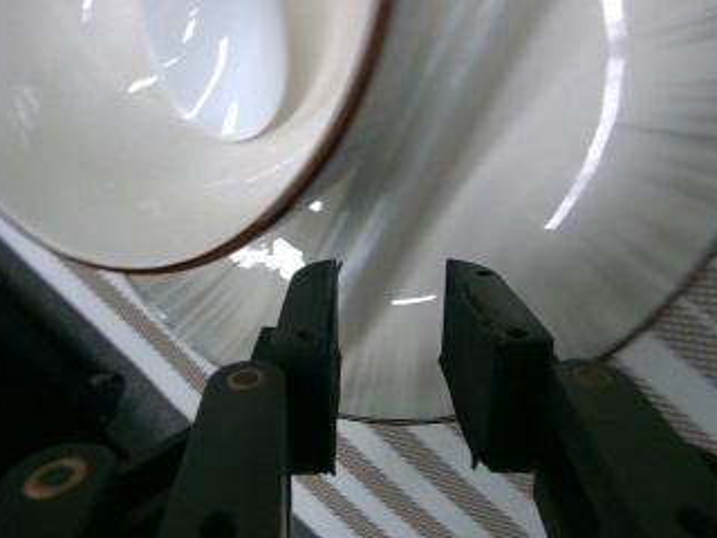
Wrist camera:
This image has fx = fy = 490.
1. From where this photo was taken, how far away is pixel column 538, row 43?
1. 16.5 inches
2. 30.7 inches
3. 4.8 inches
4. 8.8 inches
3
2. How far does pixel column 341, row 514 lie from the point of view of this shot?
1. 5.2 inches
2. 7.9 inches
2
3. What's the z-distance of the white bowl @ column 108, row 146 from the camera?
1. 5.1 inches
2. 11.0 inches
1
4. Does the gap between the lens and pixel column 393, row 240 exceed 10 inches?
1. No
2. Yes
1
